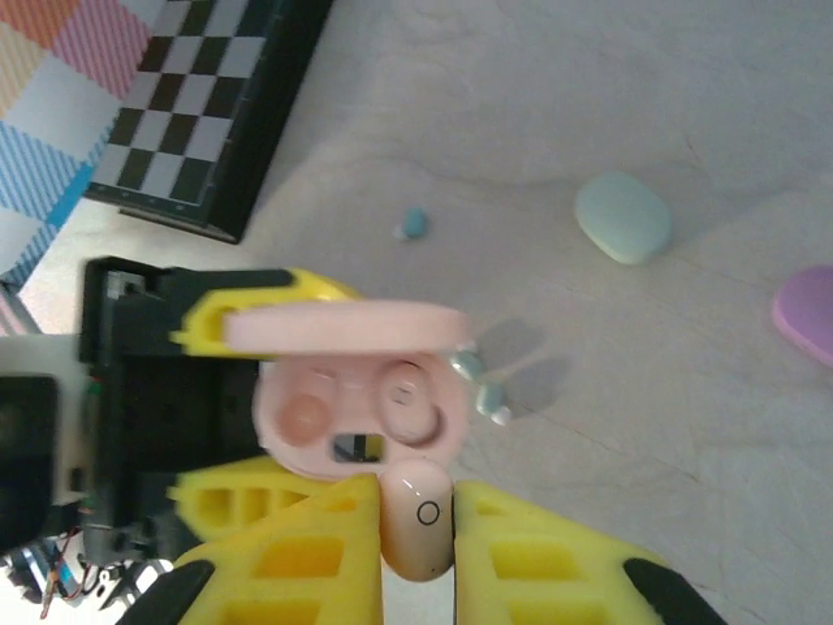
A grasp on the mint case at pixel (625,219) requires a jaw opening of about six centimetres.
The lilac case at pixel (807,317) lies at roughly twenty-five centimetres from the camera.
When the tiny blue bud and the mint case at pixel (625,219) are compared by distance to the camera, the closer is the mint case.
